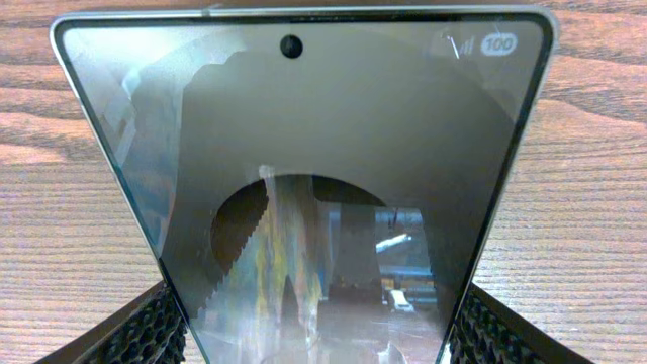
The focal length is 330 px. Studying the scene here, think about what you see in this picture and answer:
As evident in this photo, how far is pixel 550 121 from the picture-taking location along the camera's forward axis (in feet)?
0.380

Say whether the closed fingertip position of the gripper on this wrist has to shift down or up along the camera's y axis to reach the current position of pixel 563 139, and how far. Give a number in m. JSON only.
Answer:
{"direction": "up", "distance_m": 0.049}

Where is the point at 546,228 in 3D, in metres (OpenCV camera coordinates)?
(0.086, 0.018, 0.127)

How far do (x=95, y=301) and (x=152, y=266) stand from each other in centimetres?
3.5

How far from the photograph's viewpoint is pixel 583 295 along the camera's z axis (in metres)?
0.134

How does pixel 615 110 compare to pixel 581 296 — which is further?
pixel 581 296

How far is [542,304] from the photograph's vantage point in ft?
0.446

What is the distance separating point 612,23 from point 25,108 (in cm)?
21.1

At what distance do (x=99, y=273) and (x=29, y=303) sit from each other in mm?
40

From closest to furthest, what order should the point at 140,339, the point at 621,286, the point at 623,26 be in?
the point at 140,339
the point at 623,26
the point at 621,286

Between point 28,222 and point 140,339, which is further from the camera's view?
point 28,222

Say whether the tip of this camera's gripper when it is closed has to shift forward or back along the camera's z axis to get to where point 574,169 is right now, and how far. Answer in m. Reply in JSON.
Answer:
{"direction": "forward", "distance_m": 0.025}

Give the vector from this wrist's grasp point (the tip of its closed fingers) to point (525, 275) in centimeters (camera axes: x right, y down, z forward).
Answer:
(8.2, 0.4, 3.8)

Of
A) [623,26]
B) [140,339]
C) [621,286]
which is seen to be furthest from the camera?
[621,286]

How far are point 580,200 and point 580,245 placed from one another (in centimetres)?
1.9

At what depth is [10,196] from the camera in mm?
135

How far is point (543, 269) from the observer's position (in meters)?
0.132

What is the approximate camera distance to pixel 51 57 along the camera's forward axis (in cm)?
11.9

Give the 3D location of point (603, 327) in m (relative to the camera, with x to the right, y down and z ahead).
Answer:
(0.117, 0.061, 0.137)

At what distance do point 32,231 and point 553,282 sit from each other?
0.721 feet

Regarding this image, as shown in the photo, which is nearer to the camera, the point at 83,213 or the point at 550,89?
the point at 550,89

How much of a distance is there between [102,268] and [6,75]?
0.083 meters

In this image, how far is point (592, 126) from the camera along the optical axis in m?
0.116

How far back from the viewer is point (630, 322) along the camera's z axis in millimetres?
136

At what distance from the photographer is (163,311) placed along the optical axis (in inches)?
2.99

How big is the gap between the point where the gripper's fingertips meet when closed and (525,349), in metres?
0.052

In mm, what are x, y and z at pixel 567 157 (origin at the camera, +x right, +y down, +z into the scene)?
(88, -9, 119)
